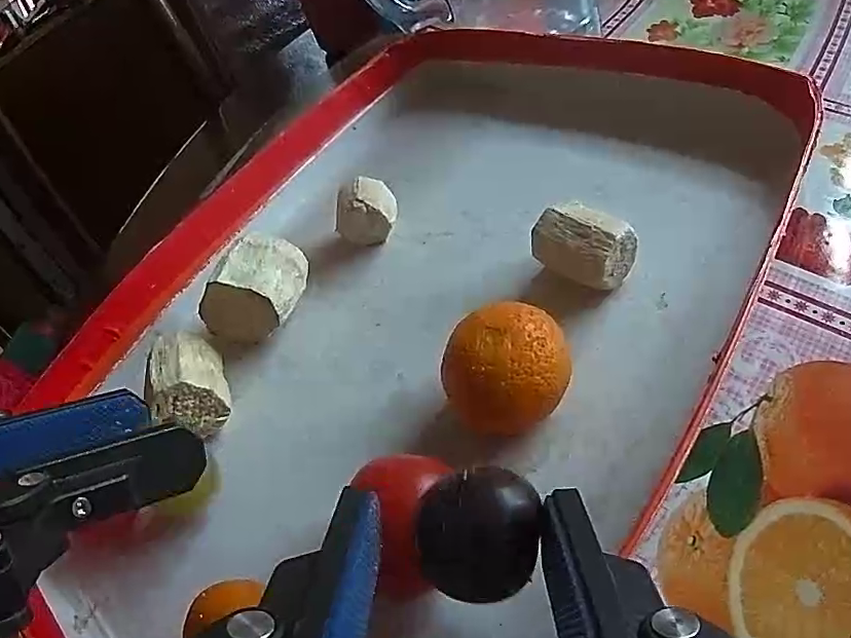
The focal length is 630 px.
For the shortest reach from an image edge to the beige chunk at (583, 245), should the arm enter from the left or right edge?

right

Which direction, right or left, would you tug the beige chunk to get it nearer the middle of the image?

left

